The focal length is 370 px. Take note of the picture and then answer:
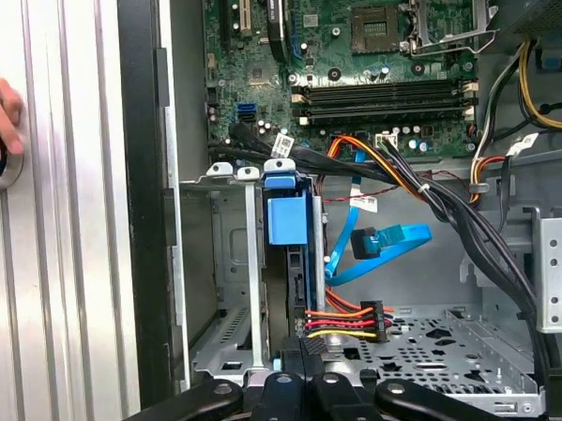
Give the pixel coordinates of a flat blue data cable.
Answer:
[387, 246]

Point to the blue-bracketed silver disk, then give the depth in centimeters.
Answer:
(287, 254), 21.4 centimeters

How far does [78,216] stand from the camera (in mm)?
387

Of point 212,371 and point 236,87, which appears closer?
point 212,371

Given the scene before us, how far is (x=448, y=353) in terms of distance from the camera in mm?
272

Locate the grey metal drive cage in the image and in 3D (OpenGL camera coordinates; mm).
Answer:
(224, 264), at (-56, -54, -367)

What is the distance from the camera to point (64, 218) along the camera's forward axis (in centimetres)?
38.8

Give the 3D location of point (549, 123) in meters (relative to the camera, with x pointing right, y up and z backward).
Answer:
(0.212, 0.069, -0.293)

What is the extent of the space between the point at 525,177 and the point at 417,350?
14.7 centimetres

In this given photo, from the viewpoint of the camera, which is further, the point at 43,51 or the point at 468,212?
the point at 43,51

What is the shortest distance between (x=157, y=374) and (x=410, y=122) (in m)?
0.28

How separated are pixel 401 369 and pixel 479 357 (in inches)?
2.36

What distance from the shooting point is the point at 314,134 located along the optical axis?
1.127 feet

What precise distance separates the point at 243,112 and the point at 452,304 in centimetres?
26.9

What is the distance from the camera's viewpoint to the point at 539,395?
0.19 metres

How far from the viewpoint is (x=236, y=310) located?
340 mm

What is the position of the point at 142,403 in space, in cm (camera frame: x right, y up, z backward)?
(-7.6, -10.6, -20.1)

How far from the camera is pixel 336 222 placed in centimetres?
35.7

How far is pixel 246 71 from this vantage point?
0.35m

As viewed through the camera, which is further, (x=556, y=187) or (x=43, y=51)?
(x=43, y=51)
